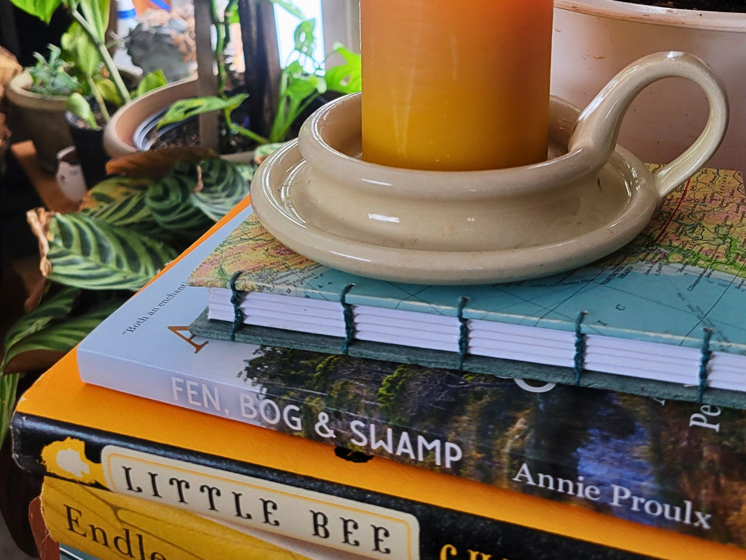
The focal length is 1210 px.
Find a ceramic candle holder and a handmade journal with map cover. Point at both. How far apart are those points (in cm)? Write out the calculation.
Ceramic candle holder: at (480, 199), depth ≈ 35.0 cm
Handmade journal with map cover: at (536, 322), depth ≈ 34.0 cm
Gap in the image plane ≈ 3.7 cm
Depth gap = 35.0 - 34.0 = 1.0 cm
Total distance = sqrt(gap in the image plane^2 + depth gap^2) = sqrt(3.7^2 + 1.0^2) = 3.8 cm
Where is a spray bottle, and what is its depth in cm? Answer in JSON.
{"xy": [128, 10], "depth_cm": 121.4}
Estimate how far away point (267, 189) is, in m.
0.38
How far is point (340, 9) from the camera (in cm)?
117.4
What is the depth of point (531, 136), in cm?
38.6
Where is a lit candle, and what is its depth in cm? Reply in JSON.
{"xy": [454, 22], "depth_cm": 36.0}
